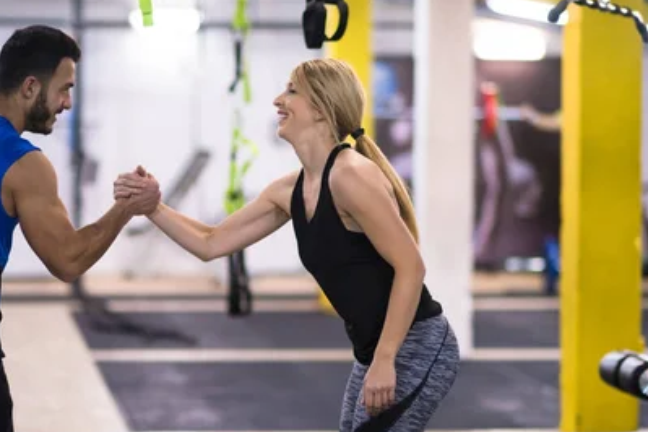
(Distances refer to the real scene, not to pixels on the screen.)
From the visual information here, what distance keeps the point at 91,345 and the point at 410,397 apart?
21.6ft

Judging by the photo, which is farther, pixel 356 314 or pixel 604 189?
pixel 604 189

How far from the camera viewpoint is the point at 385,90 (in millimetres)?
14671

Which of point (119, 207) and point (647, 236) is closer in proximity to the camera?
point (119, 207)

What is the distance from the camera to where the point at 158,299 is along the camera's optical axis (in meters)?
12.4

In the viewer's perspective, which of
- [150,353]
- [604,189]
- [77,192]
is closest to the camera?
[604,189]

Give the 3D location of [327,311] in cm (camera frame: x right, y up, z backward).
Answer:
(3, -83, -1171)

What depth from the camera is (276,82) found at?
564 inches

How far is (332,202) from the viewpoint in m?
2.97

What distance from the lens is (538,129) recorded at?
587 inches

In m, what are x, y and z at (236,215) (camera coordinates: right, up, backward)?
(-0.22, 0.00, -3.34)

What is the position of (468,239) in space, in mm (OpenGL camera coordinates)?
(944, -154, -8793)

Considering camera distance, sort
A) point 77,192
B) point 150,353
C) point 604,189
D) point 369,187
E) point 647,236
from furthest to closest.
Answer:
point 647,236, point 77,192, point 150,353, point 604,189, point 369,187

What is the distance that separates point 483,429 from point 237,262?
5.17 feet

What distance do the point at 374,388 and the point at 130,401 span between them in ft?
14.3

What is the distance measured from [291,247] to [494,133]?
2548 mm

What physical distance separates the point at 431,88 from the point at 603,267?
2725 mm

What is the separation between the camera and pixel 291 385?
25.4 ft

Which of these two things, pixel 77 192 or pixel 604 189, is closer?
pixel 604 189

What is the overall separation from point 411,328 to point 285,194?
0.48 m

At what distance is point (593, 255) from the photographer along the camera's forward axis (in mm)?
6147

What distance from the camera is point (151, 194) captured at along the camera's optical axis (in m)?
3.25

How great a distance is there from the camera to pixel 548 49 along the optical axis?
49.2ft
